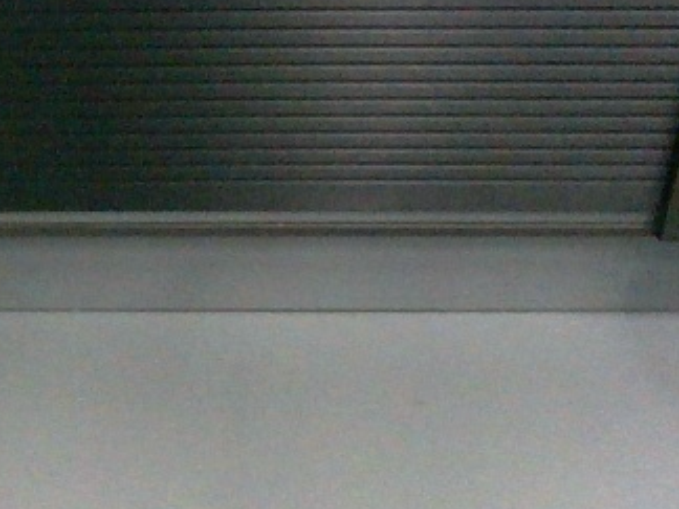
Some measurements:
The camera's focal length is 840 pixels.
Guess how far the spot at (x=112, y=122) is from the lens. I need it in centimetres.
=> 111 centimeters
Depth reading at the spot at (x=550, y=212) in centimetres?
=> 122 centimeters
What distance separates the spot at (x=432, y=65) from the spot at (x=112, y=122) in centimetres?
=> 42 centimeters
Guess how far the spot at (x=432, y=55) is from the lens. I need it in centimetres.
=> 112 centimeters
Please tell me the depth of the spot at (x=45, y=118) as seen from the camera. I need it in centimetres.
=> 110 centimeters
